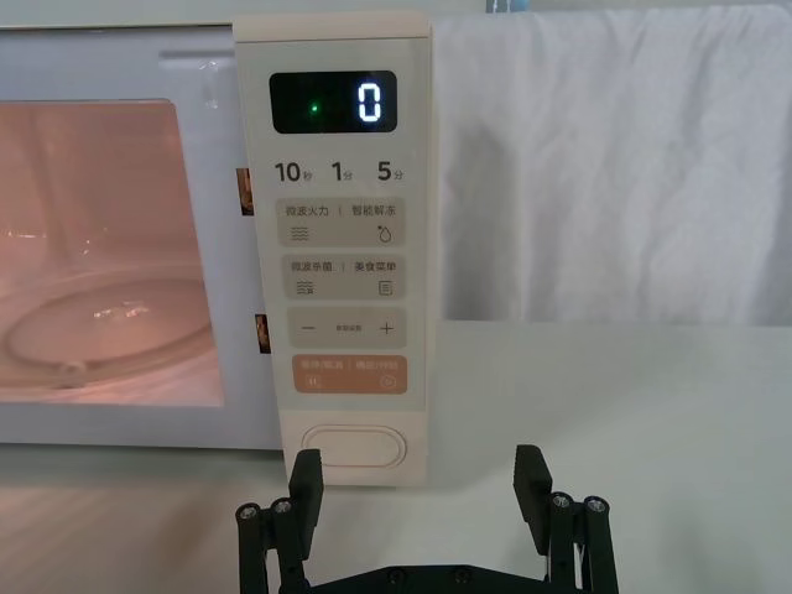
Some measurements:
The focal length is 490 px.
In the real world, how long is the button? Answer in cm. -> 5.7 cm.
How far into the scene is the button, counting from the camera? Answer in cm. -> 26.8 cm.
